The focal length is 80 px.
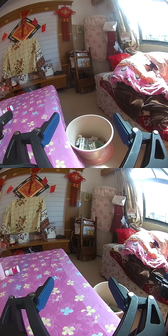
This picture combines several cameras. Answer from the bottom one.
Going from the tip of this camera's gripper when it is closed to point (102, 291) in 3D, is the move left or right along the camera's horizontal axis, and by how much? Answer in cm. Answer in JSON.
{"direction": "right", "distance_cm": 14.5}

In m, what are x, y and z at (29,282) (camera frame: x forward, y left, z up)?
(0.325, 0.284, -0.159)

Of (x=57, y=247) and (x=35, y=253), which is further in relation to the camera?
(x=57, y=247)

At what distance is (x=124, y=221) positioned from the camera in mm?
1188

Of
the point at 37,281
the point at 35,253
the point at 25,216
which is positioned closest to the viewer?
the point at 37,281

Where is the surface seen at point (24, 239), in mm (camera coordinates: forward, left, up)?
(1255, 1189, 278)

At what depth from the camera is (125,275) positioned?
691mm

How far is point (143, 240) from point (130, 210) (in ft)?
3.252

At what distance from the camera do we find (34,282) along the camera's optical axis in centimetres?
33.5

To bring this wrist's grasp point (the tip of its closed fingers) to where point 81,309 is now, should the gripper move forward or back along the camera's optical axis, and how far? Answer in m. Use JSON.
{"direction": "forward", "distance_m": 0.110}

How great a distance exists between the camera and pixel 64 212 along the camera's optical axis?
1.638 metres

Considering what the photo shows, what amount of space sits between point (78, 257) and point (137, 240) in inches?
47.46

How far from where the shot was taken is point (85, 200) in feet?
5.793

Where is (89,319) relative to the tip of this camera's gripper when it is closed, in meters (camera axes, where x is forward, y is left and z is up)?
(0.070, -0.029, -0.184)

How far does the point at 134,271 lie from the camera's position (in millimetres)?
576

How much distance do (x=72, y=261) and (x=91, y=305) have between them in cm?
135.6

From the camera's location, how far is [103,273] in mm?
1086

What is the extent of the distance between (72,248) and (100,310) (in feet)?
5.626

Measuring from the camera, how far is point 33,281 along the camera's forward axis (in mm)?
343

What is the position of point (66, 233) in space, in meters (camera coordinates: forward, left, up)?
(1.804, 0.411, 0.452)

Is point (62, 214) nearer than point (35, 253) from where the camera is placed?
No

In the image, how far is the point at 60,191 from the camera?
138.9cm

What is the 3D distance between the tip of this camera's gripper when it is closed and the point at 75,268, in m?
0.395

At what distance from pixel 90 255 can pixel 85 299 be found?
135.8 cm

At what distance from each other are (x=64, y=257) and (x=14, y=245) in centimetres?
123.3

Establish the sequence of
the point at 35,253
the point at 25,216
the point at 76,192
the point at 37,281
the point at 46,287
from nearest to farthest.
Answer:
the point at 46,287, the point at 37,281, the point at 35,253, the point at 25,216, the point at 76,192

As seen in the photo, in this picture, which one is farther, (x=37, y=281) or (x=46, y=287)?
(x=37, y=281)
